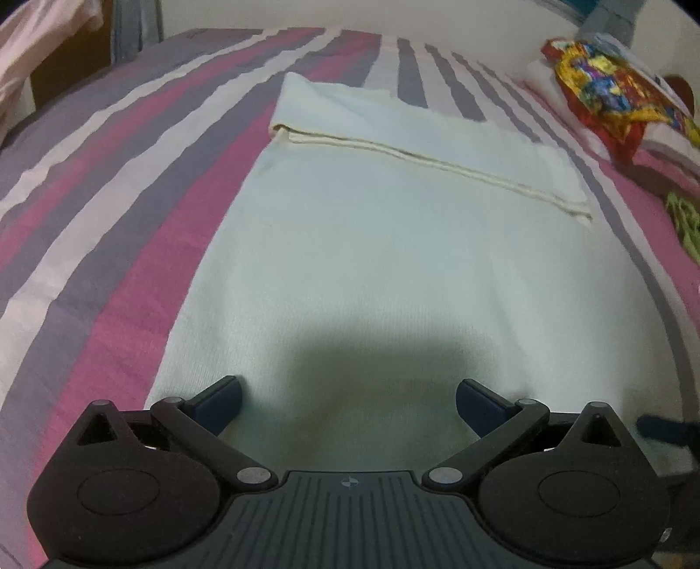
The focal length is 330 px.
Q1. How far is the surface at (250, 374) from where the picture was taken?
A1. 142 millimetres

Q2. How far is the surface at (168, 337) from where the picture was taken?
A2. 146 millimetres

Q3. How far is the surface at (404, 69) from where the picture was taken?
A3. 570 millimetres

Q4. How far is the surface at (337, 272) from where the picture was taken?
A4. 187 millimetres

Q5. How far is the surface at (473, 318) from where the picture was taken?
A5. 183 millimetres

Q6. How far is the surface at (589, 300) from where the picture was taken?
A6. 214 millimetres

